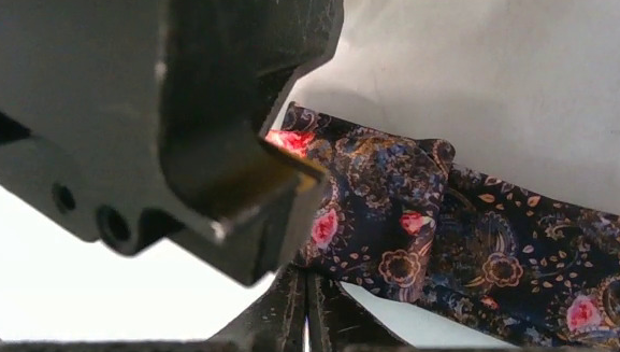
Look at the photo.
The image puts the spot at pixel (355,253) at a depth of eleven centimetres.
The image puts the spot at pixel (486,329) at a depth of thirteen centimetres.
The spot at pixel (515,328) has a depth from the camera of thirteen centimetres.
The spot at pixel (365,72) has a depth from the camera of fourteen centimetres.
Along the camera's viewing axis, the spot at pixel (369,278) is eleven centimetres out.
The range from the camera to the spot at pixel (493,95) is thirteen centimetres.
In the real scene, the spot at pixel (525,240) and the spot at pixel (365,72) are separated by seven centimetres, point to point.
